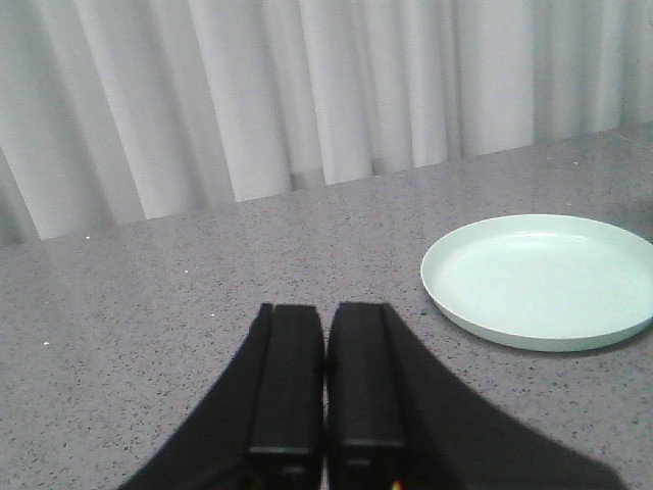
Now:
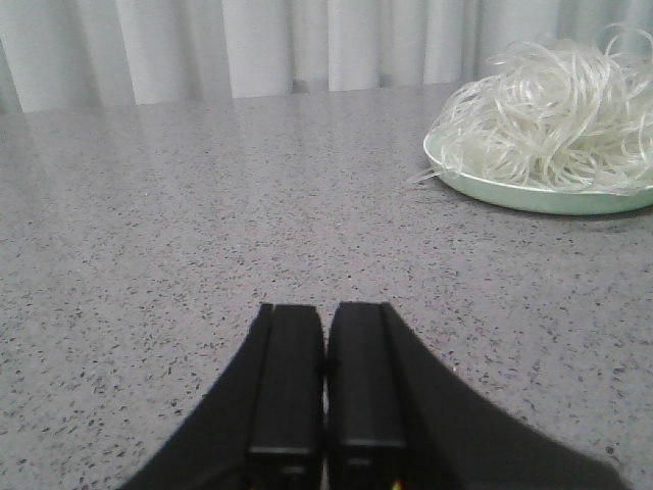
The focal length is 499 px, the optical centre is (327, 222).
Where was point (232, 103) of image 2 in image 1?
[235, 206]
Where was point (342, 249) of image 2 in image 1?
hidden
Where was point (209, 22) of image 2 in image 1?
[207, 137]
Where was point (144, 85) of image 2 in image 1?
[152, 202]
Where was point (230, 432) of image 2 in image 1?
on the gripper
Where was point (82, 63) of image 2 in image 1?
[92, 188]
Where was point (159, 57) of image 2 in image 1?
[164, 175]
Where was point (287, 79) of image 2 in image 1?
[285, 177]
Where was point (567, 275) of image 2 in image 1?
[568, 430]
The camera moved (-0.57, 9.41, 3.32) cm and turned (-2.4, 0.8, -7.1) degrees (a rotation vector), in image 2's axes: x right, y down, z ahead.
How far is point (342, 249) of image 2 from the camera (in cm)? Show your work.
Same point in image 1: hidden, so can't triangulate
Depth by eye ≈ 29.7 cm
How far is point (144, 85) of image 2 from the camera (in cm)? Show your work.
Same point in image 1: (152, 202)
Lens distortion: small
Corrected for the turn = (152, 202) rotated by (2.4, -0.8, 7.1) degrees = (149, 159)
Shift in y = 159 − 85 = 74 px
Pixels from centre = 159 − 222 = -63 px
Depth = (focal length × move down − pixels from centre × move ahead) ÷ shift = (499 × 9.41 − (-63) × 3.32) ÷ 74 = (4695.59 − (-209.16)) ÷ 74 = 4904.75 ÷ 74 = 66.3 cm
